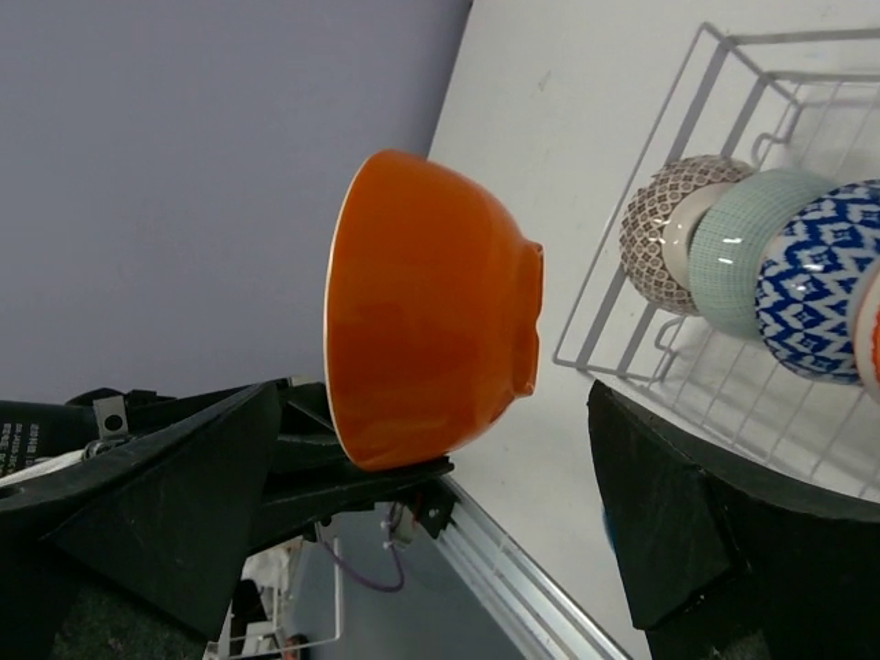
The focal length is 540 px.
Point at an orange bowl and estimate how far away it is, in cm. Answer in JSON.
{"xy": [426, 316], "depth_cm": 15.3}
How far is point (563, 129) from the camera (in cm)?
64.4
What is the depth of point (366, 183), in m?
0.159
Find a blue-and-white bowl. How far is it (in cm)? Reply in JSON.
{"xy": [825, 275], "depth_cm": 26.8}
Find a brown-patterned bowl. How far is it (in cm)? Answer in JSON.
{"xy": [674, 227], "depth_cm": 34.9}
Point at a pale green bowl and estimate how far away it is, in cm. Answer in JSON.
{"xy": [750, 241], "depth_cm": 30.4}
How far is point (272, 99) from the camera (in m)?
0.810
